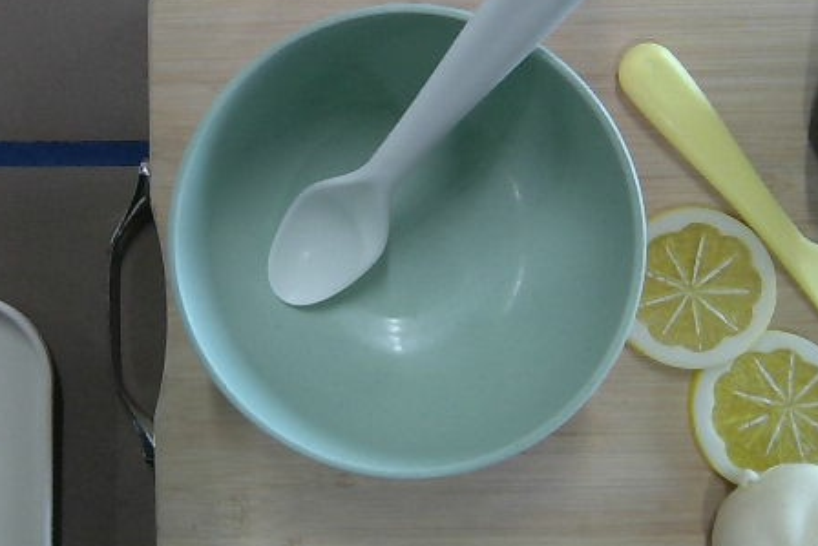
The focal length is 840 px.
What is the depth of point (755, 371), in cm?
30.8
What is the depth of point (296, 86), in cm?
26.4
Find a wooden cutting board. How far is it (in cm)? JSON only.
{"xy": [581, 532], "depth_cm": 31.3}
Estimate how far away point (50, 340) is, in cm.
33.6
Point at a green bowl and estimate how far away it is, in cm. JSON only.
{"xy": [488, 322], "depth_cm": 28.3}
